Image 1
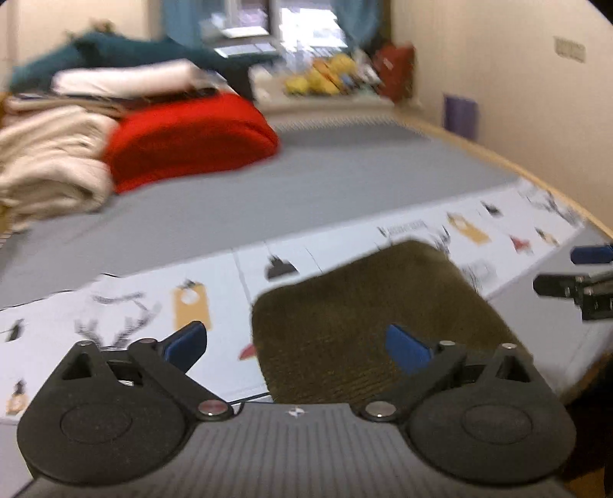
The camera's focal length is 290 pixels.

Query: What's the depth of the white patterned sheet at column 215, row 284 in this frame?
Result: approximately 50 centimeters
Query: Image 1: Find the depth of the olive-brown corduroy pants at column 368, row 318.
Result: approximately 34 centimeters
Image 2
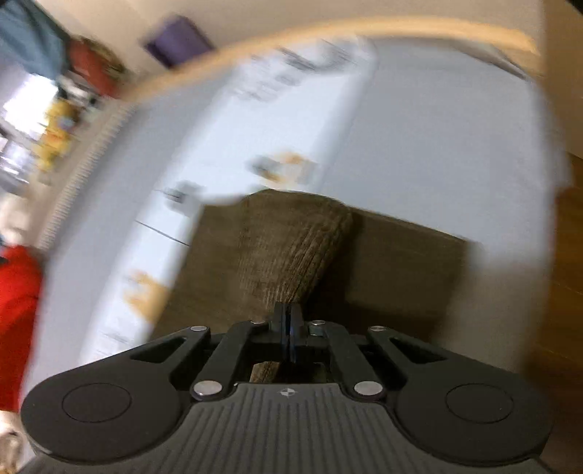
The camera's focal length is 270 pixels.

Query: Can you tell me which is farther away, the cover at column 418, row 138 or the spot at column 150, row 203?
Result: the spot at column 150, row 203
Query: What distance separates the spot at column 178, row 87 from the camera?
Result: approximately 79 centimeters
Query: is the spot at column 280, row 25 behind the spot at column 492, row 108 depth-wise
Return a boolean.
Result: true
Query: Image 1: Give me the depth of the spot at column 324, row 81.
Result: approximately 149 centimeters
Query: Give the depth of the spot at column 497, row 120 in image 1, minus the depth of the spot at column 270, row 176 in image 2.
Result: 83 centimeters
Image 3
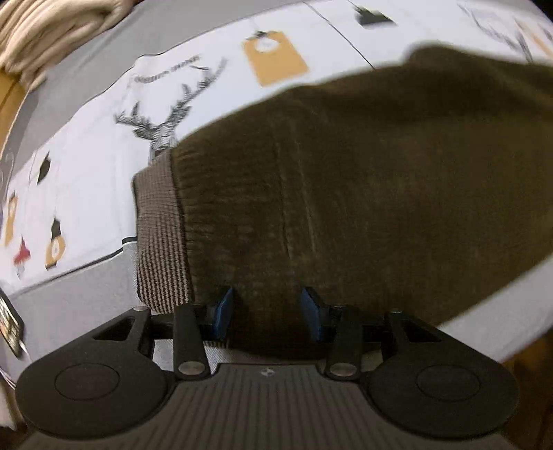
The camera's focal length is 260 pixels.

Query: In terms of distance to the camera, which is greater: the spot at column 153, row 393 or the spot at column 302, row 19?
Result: the spot at column 302, row 19
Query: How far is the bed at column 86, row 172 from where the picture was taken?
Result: approximately 29 centimeters
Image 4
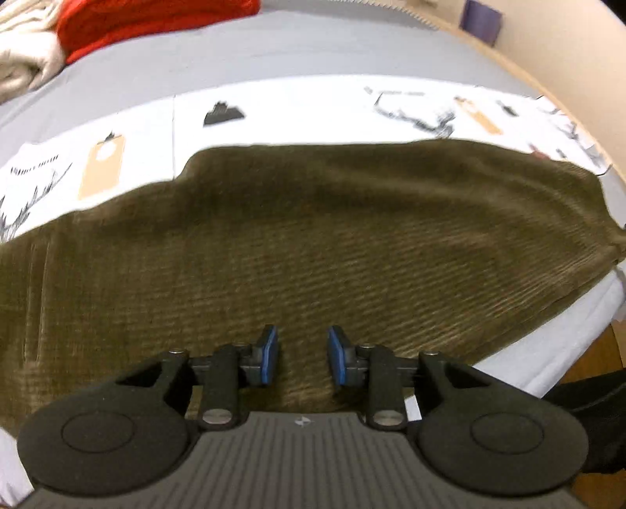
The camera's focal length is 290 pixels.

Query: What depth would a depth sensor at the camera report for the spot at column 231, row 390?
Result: approximately 8 centimeters
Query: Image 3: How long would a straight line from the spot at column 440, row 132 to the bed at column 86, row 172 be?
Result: approximately 42 centimeters
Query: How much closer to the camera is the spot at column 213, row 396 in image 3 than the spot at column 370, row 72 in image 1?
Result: 144 centimeters
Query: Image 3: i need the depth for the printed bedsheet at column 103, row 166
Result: approximately 28 centimeters
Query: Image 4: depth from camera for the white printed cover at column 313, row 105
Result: approximately 36 centimeters
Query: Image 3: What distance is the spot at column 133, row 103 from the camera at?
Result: approximately 30 centimeters
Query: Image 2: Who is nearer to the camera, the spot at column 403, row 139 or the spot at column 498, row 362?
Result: the spot at column 498, row 362
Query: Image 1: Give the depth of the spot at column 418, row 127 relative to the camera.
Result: approximately 138 centimeters
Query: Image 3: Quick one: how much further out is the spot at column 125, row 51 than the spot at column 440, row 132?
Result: approximately 21 centimeters
